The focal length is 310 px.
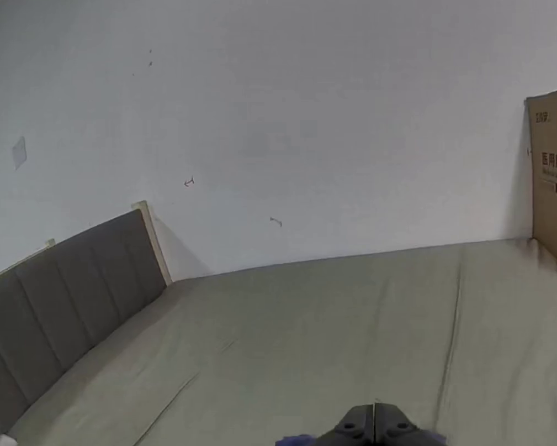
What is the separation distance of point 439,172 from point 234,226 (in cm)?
78.7

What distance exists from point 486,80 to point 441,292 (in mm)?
719

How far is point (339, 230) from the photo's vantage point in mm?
1111

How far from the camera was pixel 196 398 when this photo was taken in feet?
1.758

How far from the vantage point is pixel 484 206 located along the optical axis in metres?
0.907

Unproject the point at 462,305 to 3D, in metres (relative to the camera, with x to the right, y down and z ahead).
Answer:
(0.393, 0.173, 0.574)

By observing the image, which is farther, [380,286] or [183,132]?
[183,132]

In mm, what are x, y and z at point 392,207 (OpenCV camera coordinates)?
(385, -60, 1024)

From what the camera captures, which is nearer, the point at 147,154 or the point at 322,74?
the point at 322,74

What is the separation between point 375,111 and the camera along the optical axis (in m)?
0.969

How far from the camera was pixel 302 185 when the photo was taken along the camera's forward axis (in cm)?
112.0

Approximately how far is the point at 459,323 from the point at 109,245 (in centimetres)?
119.4

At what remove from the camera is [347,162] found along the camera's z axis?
3.427 feet

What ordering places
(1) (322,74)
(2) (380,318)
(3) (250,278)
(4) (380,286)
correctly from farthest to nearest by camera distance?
(3) (250,278) > (1) (322,74) > (4) (380,286) > (2) (380,318)

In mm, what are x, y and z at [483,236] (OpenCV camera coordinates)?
(706, 27, 927)

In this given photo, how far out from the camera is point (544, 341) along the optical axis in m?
0.377

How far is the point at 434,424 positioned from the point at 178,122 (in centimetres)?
129.2

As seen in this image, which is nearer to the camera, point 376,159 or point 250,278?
point 376,159

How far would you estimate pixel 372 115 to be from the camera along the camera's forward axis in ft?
3.204

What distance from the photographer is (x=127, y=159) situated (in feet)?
4.478

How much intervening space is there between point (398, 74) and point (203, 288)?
1.017 m

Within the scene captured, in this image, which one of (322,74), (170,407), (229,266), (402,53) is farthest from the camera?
(229,266)

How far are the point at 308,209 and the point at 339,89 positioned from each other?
432 millimetres
